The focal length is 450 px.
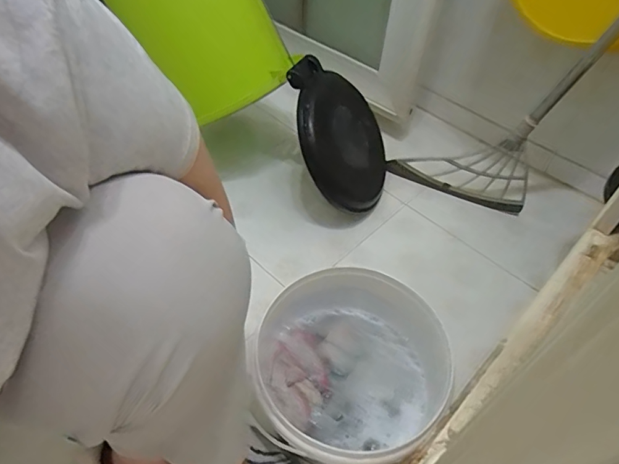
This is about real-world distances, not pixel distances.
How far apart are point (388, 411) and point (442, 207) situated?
45.7cm

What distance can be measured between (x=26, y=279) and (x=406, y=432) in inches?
19.25

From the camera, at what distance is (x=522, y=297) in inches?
29.74

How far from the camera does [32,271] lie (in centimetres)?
20.5

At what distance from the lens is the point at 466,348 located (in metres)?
0.70

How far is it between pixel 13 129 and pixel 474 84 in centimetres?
98.5

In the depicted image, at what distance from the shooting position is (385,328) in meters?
0.66

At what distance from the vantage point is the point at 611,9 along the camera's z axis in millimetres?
776

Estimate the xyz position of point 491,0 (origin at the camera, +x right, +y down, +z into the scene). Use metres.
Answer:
(0.344, -0.438, 0.859)

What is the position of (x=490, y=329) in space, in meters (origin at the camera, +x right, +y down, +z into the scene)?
(0.284, 0.153, 0.712)

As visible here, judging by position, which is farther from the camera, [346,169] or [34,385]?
[346,169]

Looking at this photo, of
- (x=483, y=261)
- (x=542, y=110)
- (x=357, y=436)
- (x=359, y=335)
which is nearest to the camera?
(x=357, y=436)

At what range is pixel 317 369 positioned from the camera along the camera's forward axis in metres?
0.62

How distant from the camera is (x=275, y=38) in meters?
0.76

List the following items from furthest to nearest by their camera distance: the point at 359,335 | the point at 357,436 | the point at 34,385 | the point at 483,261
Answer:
1. the point at 483,261
2. the point at 359,335
3. the point at 357,436
4. the point at 34,385

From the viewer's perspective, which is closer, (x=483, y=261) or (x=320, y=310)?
(x=320, y=310)

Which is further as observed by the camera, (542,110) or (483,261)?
(483,261)

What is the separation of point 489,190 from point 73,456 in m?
0.82

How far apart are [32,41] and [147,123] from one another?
88 mm

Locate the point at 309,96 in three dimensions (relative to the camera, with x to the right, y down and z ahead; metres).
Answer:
(0.001, -0.230, 0.769)

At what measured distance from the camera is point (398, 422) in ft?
1.87

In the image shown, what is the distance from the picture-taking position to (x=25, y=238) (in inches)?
7.64

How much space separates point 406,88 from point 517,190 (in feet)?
0.99
